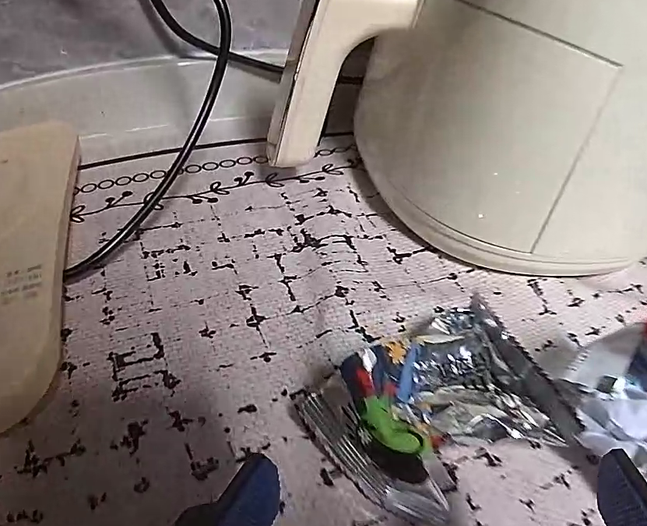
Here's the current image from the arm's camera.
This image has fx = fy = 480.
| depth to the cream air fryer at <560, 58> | 6.7 inches. |
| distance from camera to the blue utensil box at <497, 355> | No blue utensil box visible. |
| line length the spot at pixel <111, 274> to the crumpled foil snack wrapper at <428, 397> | 6.4 inches. |
